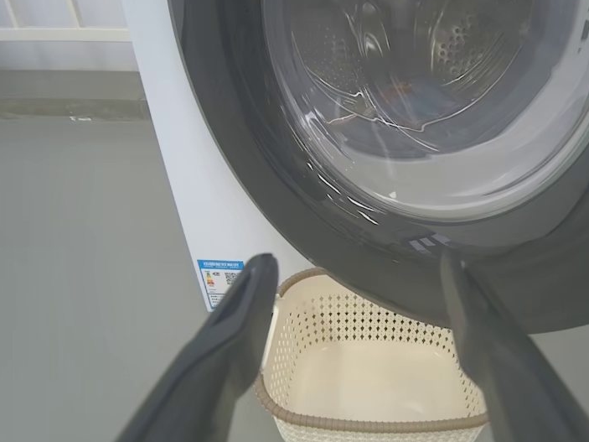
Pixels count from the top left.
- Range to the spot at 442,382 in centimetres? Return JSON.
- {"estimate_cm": 56.8}
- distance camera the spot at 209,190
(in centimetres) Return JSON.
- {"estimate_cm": 54.0}
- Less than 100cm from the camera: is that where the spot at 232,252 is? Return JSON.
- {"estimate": true}
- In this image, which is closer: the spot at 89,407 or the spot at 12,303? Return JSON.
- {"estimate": "spot at 89,407"}
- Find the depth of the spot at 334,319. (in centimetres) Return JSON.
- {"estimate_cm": 61.5}
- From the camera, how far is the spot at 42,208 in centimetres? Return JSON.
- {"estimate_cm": 94.2}
